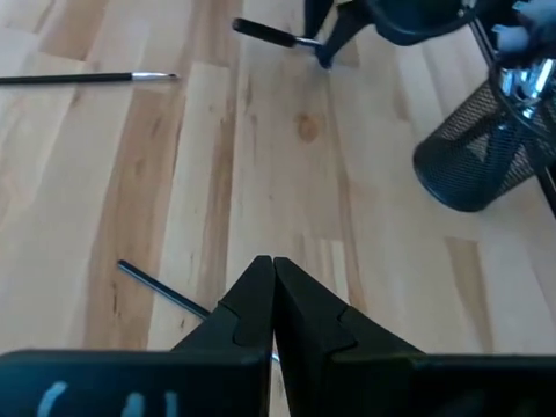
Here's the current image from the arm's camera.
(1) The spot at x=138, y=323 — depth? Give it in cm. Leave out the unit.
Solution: 21.5
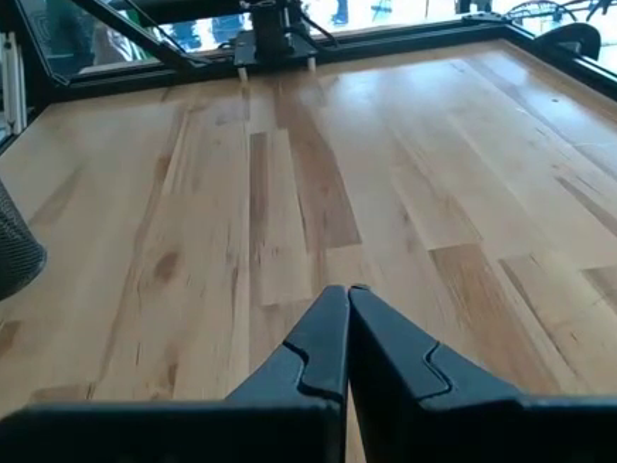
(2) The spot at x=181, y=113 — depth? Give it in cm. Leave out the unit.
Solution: 61.7
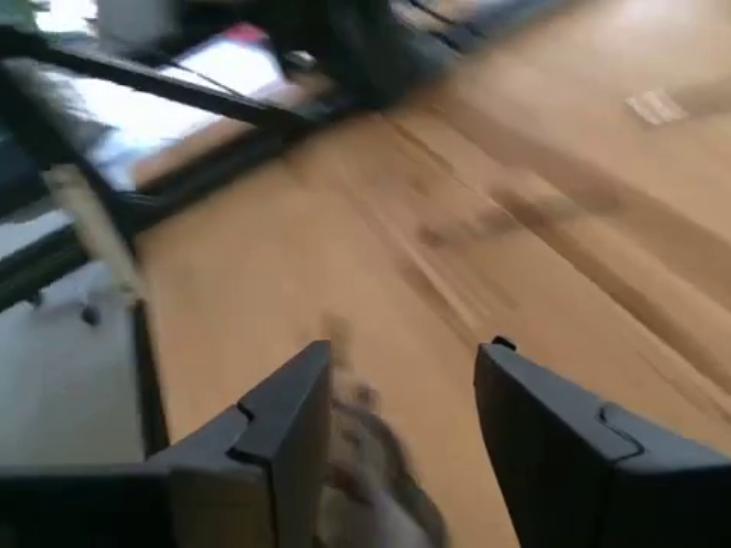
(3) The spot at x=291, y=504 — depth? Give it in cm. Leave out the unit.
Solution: 7.0
